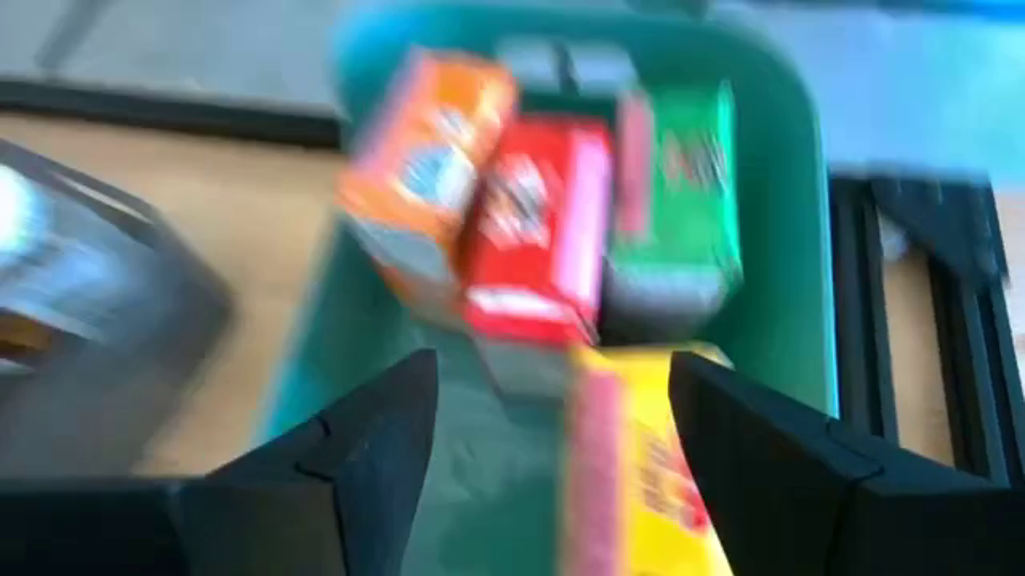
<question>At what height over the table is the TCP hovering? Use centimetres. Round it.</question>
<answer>16 cm.</answer>
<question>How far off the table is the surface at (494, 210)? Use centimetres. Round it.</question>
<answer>13 cm.</answer>
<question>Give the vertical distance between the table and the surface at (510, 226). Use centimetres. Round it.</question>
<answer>13 cm.</answer>
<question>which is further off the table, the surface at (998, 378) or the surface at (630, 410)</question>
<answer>The surface at (630, 410).</answer>
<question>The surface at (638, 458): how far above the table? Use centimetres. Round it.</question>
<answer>12 cm.</answer>
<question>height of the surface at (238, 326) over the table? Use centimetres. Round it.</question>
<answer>0 cm.</answer>
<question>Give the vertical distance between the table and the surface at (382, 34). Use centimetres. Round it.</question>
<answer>11 cm.</answer>
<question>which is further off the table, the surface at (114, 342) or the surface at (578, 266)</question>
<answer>The surface at (578, 266).</answer>
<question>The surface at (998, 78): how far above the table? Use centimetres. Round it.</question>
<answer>0 cm.</answer>
